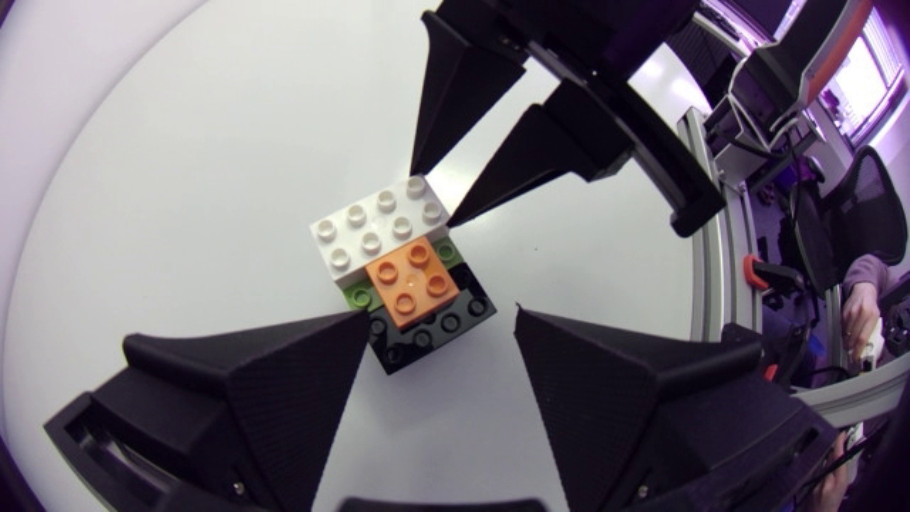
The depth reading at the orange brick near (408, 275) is 0.14 m.
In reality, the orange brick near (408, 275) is 0.03 m wide.
